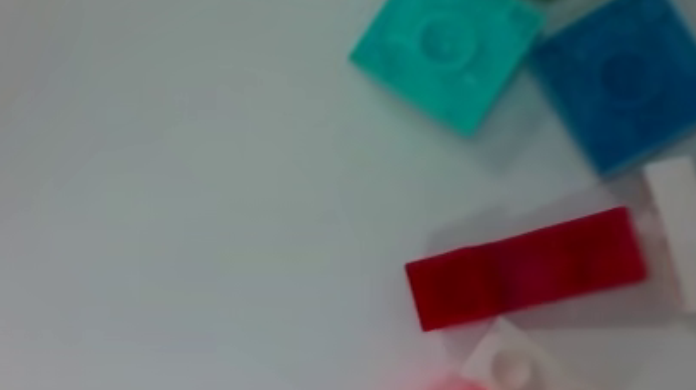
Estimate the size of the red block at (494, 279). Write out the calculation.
Physical size: about 4.8 cm
Endpoints: (414, 300), (637, 242)
Size in pixels = sqrt((637 - 414)^2 + (300 - 242)^2) = 230 px
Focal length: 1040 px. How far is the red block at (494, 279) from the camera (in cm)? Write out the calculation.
Depth = focal length * physical size / size in pixels = 1040 * 4.8 / 230 = 21.7 cm
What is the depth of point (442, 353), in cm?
22.9
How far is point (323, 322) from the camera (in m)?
0.23
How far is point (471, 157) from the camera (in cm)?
23.3
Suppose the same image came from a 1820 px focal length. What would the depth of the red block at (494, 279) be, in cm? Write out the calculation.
Depth = focal length * physical size / size in pixels = 1820 * 4.8 / 230 = 38.0 cm
